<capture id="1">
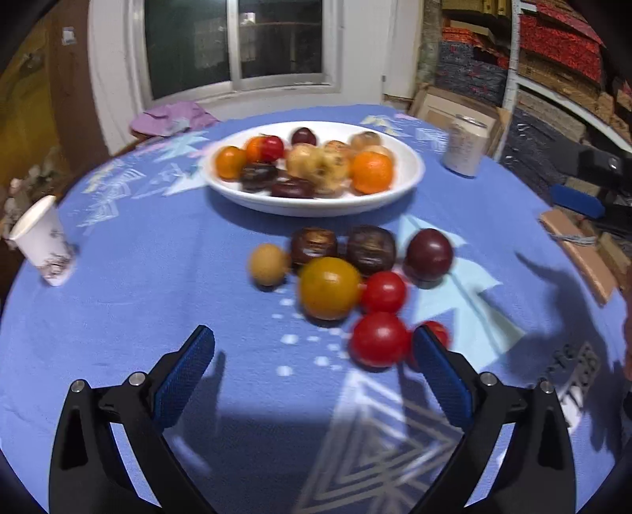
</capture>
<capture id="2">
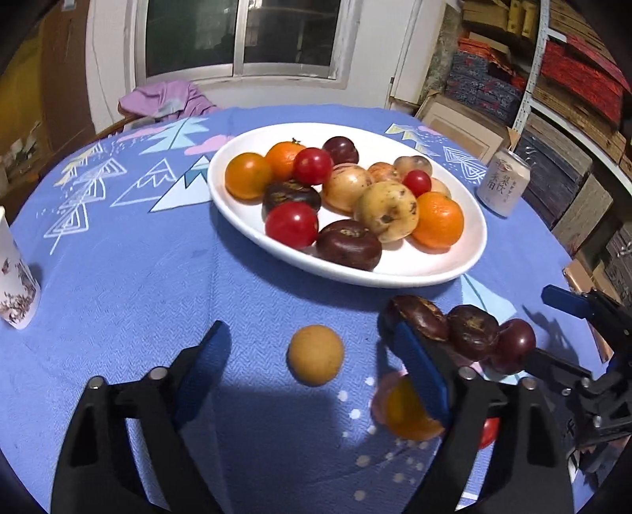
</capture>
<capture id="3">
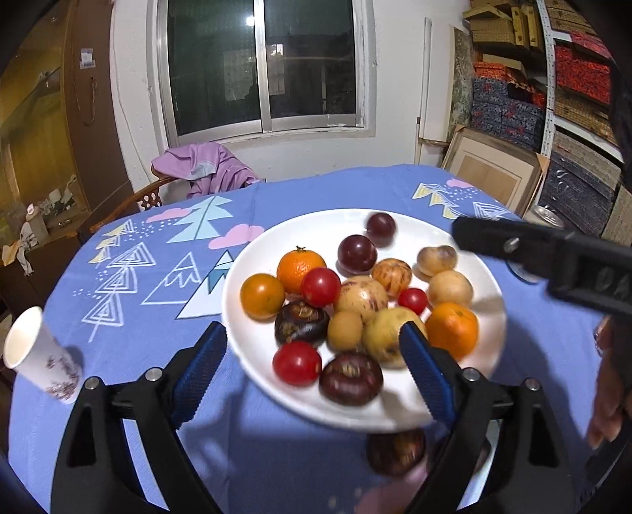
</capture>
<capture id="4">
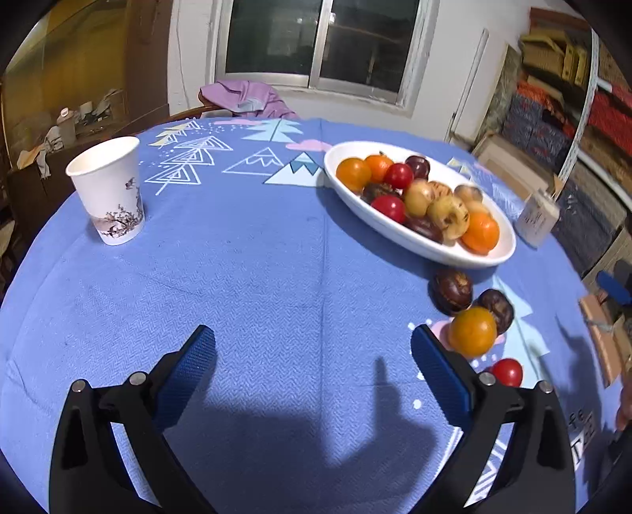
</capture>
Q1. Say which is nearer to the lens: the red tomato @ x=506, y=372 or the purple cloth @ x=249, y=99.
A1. red tomato

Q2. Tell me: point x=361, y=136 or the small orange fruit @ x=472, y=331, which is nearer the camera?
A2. small orange fruit @ x=472, y=331

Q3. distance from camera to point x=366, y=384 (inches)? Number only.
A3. 5.1

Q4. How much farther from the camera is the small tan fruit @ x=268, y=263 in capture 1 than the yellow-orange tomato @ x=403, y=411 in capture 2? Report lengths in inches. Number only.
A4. 2.8

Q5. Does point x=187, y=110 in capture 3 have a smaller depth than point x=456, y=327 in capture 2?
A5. no

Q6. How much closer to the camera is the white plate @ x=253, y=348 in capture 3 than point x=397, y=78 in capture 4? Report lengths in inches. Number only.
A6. 36.3

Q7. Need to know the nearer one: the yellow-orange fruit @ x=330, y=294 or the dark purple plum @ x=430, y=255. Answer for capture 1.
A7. yellow-orange fruit

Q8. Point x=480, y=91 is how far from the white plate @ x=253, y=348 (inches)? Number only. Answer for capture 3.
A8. 67.0

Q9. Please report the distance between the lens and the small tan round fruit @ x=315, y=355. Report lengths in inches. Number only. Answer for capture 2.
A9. 4.1

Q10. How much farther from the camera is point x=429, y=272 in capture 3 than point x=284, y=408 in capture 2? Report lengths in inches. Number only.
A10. 4.6

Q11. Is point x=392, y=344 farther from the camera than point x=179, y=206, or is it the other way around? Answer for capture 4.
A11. point x=179, y=206

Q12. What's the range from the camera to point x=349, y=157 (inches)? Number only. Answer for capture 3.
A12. 49.6

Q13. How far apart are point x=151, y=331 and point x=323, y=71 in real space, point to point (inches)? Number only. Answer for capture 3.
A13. 55.6

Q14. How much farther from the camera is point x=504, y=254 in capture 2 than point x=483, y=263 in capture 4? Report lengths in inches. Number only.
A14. 1.7

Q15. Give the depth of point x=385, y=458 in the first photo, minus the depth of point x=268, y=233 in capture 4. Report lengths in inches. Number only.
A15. -4.7

